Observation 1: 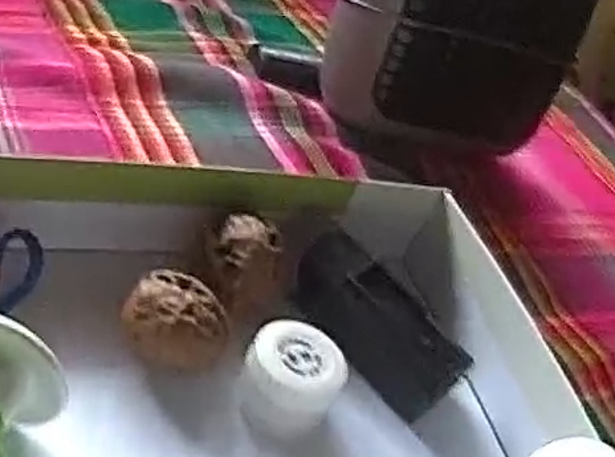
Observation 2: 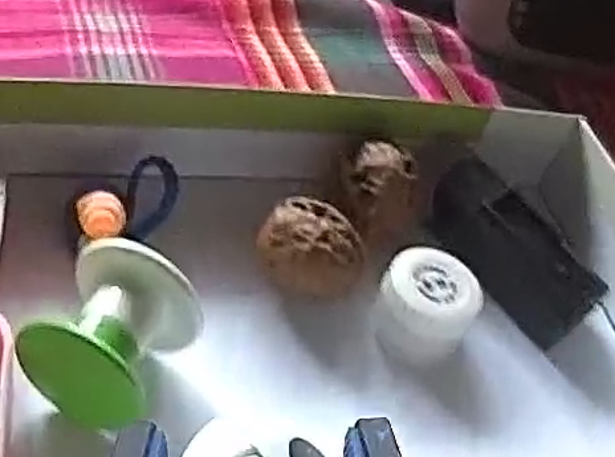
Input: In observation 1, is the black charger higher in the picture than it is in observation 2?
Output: No
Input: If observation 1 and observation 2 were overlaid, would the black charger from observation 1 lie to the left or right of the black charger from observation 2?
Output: Left
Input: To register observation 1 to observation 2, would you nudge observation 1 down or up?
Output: Up
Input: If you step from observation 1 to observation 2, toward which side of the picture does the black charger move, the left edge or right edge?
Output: Right edge
